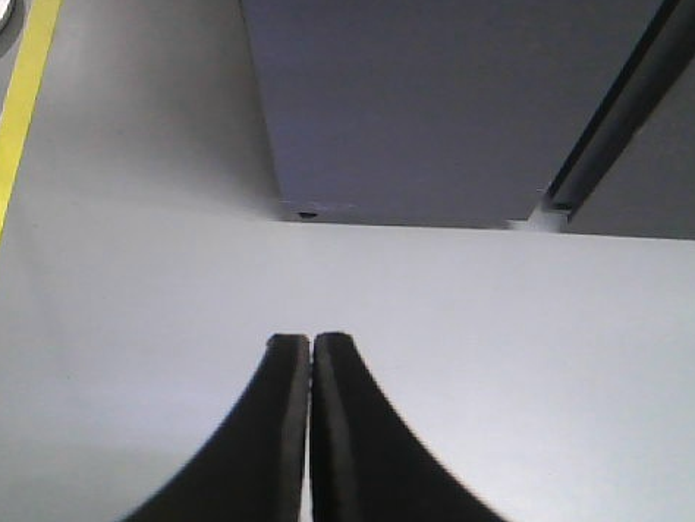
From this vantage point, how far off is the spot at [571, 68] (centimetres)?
68.8 centimetres
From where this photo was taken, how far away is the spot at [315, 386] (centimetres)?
10.0 centimetres
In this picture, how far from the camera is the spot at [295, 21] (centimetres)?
70.8 centimetres
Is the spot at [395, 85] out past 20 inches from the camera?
yes
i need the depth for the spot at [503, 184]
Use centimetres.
97.6 centimetres
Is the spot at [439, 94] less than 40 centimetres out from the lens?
no
